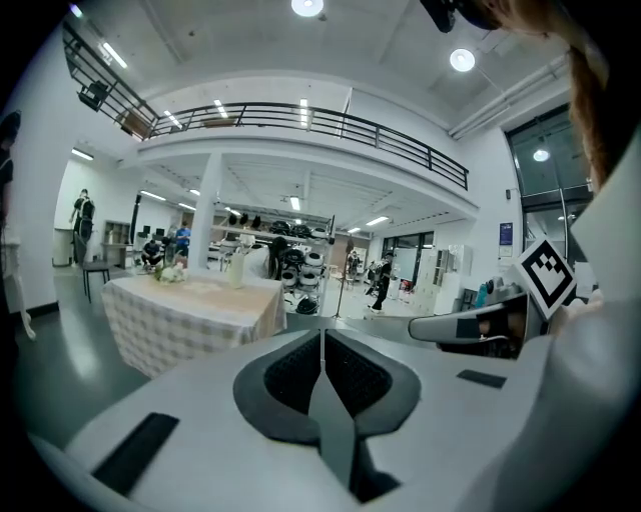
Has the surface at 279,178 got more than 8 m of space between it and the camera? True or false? false
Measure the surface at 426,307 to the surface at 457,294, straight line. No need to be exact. 1.0 m
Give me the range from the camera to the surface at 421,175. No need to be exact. 2.2 m
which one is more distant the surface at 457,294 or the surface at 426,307 the surface at 426,307
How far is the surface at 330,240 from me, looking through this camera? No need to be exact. 2.3 m
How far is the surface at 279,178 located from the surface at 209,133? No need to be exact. 1.8 m
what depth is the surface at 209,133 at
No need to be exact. 1.8 m
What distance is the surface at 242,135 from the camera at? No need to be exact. 1.9 m
